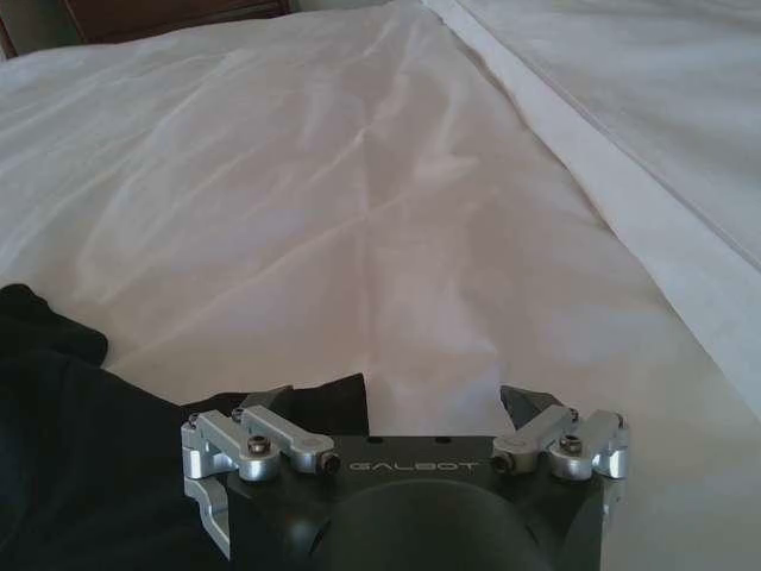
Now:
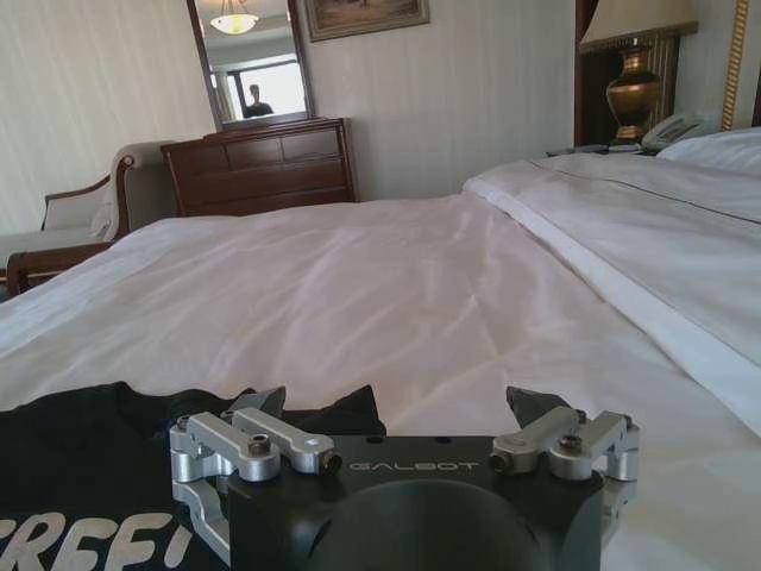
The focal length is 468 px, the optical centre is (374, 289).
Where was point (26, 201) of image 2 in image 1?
out of view
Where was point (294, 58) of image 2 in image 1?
out of view
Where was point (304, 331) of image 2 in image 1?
[135, 191]
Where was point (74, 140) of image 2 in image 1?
out of view
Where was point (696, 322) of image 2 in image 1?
[630, 152]
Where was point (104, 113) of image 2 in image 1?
out of view
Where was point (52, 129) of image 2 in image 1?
out of view
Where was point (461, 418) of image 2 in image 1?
[289, 308]
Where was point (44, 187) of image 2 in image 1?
out of view
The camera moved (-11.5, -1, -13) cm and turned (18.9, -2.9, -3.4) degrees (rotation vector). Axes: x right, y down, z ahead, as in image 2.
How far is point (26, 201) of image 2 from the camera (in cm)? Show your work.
In image 1: out of view, so can't triangulate
Estimated depth ≈ 346.9 cm
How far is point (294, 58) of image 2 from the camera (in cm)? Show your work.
In image 1: out of view, so can't triangulate
Estimated depth ≈ 306.6 cm
